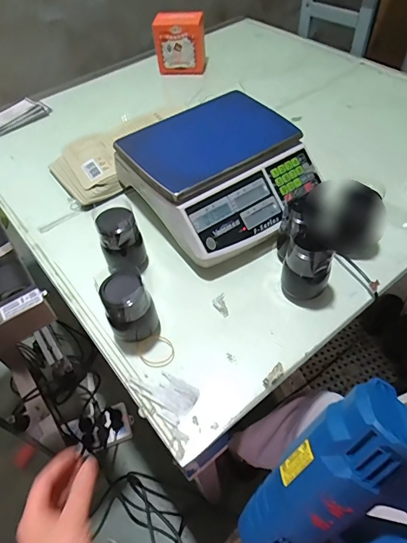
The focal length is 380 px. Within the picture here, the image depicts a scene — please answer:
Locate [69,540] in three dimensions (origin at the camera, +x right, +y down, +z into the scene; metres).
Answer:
(-0.125, 0.250, 0.355)

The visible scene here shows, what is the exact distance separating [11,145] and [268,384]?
2.781 ft

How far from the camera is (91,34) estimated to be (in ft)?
5.075

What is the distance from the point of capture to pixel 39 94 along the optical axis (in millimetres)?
1628

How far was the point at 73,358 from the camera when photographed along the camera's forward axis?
1.092m

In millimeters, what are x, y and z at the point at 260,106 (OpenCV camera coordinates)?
(105, -305, 707)

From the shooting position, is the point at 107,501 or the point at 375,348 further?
the point at 375,348

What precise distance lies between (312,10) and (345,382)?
1292 millimetres

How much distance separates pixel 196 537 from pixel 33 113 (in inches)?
44.73

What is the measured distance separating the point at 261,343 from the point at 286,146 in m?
0.333

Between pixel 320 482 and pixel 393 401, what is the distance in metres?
0.084

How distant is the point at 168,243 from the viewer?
67.3 cm

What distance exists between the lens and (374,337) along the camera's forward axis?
1.137 m

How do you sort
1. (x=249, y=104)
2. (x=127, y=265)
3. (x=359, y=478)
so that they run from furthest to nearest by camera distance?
(x=249, y=104)
(x=127, y=265)
(x=359, y=478)

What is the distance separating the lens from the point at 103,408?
1.076 m

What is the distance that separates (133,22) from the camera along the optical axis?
5.138ft

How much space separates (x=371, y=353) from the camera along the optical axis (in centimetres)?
112.5

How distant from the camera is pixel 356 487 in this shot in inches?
10.89

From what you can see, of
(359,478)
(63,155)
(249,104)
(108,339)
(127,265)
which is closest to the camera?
(359,478)

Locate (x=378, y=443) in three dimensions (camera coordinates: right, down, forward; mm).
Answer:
(120, 119, 263)

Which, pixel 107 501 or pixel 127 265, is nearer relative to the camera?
pixel 127 265

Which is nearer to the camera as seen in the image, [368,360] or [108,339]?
[108,339]

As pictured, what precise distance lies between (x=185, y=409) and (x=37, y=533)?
0.194 m
